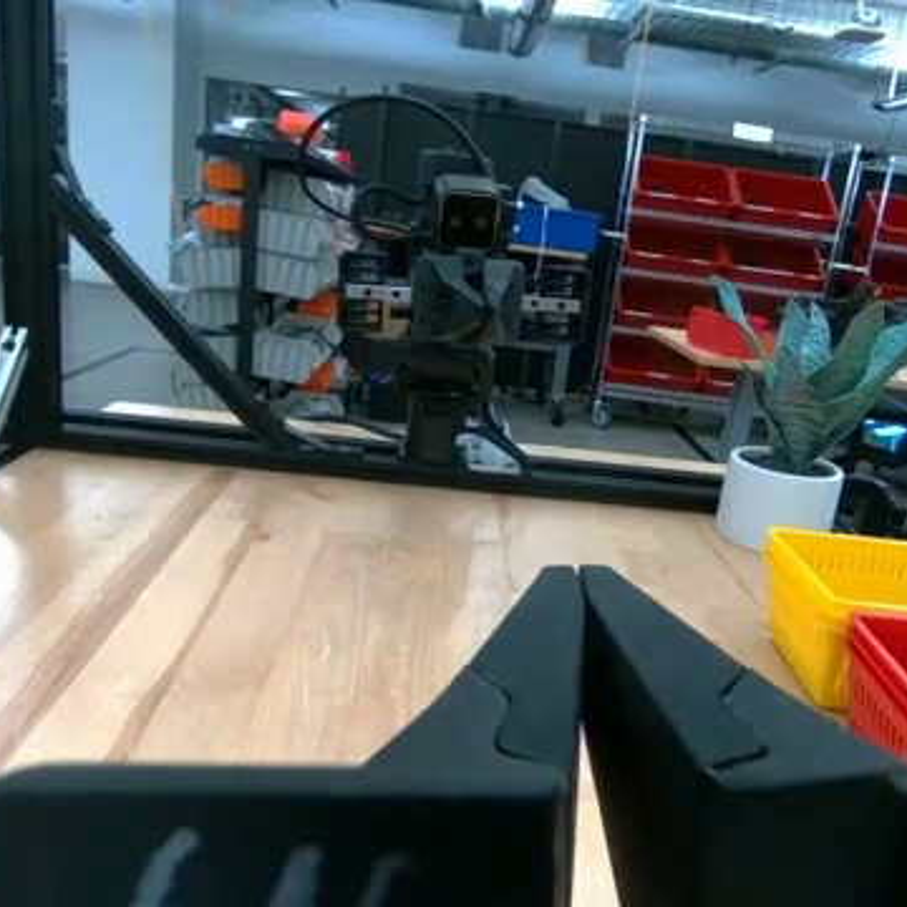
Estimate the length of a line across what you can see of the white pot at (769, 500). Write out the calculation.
Real size: about 9.2 cm
Opposite edges: (721, 490), (832, 515)
Size in the image = sqrt((832 - 721)^2 + (515 - 490)^2) = 114 px
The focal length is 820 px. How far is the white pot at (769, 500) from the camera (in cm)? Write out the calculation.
Depth = focal length * real size / size in the image = 820 * 9.2 / 114 = 66.2 cm
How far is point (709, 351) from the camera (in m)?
2.519
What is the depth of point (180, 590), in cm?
50.9
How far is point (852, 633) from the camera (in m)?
0.416
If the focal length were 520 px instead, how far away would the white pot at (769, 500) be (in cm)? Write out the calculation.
Depth = focal length * real size / size in the image = 520 * 9.2 / 114 = 42.0 cm
